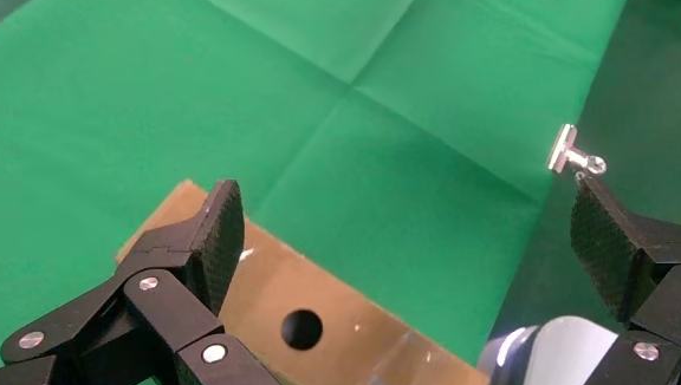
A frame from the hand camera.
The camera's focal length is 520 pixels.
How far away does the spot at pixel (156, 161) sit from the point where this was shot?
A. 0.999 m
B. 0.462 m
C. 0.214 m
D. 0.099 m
B.

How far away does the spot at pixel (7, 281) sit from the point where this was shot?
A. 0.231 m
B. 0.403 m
B.

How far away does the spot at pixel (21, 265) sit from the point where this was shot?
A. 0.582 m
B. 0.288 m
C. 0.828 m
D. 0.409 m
D.

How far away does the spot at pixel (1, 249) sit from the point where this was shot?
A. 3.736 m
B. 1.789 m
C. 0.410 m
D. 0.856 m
C.

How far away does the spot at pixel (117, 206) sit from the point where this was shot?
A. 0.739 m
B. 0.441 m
B.

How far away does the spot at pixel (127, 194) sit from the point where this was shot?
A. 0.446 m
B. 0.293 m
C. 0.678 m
A.

